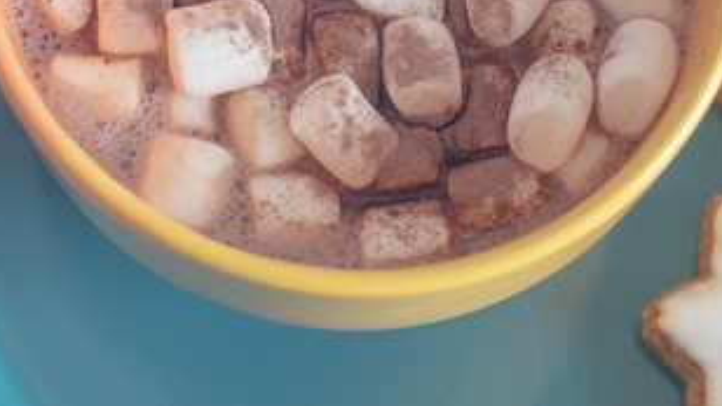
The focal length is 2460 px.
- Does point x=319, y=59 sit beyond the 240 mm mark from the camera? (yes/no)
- yes
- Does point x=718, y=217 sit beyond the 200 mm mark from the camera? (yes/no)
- yes
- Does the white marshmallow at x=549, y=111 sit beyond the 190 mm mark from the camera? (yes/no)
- yes
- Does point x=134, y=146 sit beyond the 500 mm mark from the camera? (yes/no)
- no
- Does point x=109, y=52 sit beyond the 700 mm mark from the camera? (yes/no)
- no
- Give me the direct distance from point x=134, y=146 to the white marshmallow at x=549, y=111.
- Close to 5.8 cm.
